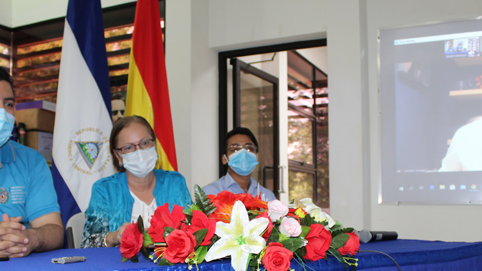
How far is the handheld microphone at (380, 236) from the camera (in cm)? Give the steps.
Edges: (358, 237), (397, 232)
Actual size across the view ~ 14.7 cm
Size in pixels = sqrt((397 - 358)**2 + (237 - 232)**2) = 39 px
Focal length ~ 440 px
Distance from the camera = focal length * actual size / size in pixels = 440 * 14.7 / 39 = 165.8 cm
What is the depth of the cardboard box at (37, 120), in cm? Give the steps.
Edges: (14, 116), (54, 121)
Actual size across the view ~ 35.5 cm
Size in pixels = sqrt((54 - 14)**2 + (121 - 116)**2) = 40 px
Distance from the camera = focal length * actual size / size in pixels = 440 * 35.5 / 40 = 390.5 cm
